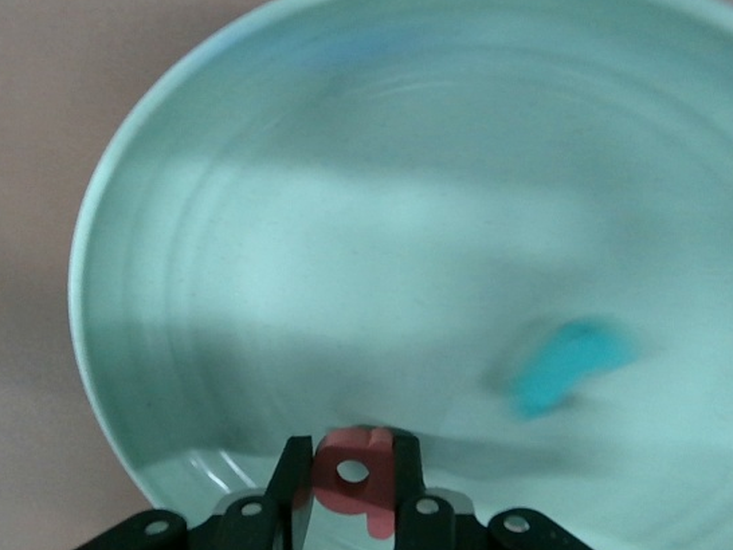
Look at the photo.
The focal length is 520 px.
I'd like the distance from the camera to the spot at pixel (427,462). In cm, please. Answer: approx. 15.2 cm
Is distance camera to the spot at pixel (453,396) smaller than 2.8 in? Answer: no
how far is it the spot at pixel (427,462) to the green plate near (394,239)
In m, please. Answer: approx. 0.070 m
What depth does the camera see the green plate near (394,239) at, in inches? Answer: approx. 4.9 in
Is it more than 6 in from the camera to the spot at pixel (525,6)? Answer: no
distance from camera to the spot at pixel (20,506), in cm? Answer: approx. 22.1 cm
